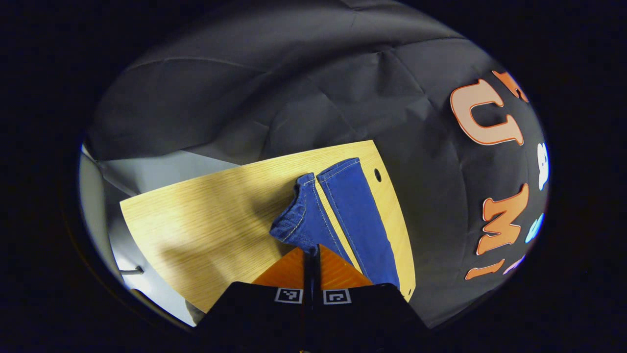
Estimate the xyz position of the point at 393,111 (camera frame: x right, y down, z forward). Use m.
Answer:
(0.343, -0.336, 0.553)

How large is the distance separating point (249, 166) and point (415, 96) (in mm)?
673

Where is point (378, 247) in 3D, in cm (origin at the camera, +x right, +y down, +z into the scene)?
(18.6, 21.9, 38.3)

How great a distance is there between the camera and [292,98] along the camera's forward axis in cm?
60.2

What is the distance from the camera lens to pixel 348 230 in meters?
0.31

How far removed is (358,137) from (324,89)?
0.987 feet

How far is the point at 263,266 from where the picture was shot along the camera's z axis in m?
0.15

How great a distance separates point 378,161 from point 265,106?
585 millimetres

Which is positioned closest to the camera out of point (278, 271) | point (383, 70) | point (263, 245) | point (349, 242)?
point (278, 271)

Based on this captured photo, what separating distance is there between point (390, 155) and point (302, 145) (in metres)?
0.44

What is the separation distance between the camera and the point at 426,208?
593 mm

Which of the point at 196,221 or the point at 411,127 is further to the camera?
the point at 411,127

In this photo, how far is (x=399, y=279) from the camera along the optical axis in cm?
46.1

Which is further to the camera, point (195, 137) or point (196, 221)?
point (195, 137)

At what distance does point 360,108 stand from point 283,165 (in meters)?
0.57

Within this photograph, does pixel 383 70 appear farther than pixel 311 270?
Yes

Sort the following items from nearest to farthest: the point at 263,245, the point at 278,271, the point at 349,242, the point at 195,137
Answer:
the point at 278,271, the point at 263,245, the point at 349,242, the point at 195,137

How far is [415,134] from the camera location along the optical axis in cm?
54.2

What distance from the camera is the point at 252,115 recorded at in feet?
2.18

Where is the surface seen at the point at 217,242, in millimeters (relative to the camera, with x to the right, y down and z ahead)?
(-101, 75, 131)

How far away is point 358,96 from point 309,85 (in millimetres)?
218

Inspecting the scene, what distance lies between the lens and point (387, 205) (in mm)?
554

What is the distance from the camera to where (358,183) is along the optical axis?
40.3 cm
